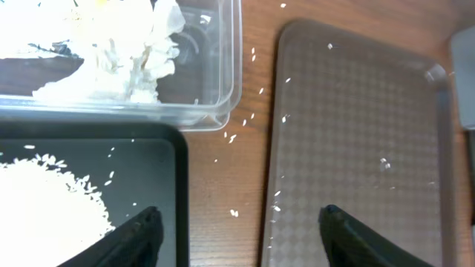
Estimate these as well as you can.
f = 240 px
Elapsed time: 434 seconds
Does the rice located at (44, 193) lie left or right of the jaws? Looks like left.
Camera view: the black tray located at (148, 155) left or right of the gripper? Left for the black tray located at (148, 155).
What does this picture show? It shows a wooden surface with dark trays and a clear plastic container, with small white pieces in and around some of them.
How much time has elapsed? The elapsed time is 434 seconds.
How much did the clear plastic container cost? Can't tell from the photo.
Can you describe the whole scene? A brown wooden surface holds a clear container with crumpled-looking white material in it, and below that a black tray with a pile of white bits. To the right is a dark tray that is nearly empty apart from a few specks. Two blurry dark gripper tips show at the bottom edge, and some white crumbs are scattered on the wood.
